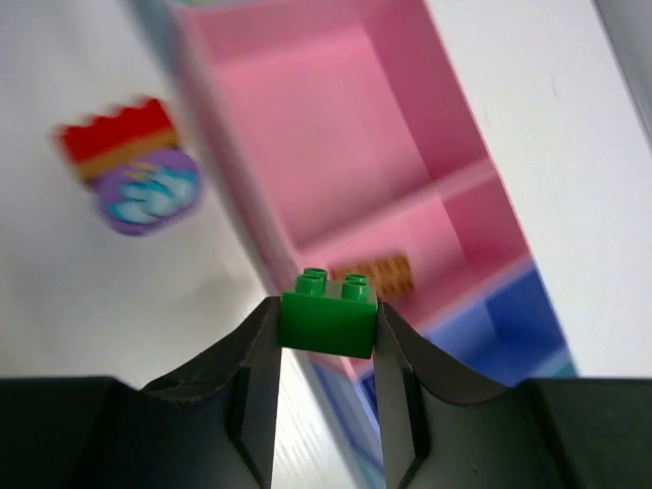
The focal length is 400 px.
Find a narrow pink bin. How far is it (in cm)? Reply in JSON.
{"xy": [331, 111], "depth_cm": 31.5}
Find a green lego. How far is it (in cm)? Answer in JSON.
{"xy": [327, 315], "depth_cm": 13.0}
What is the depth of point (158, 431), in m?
0.047
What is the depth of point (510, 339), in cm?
34.3
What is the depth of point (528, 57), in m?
0.411
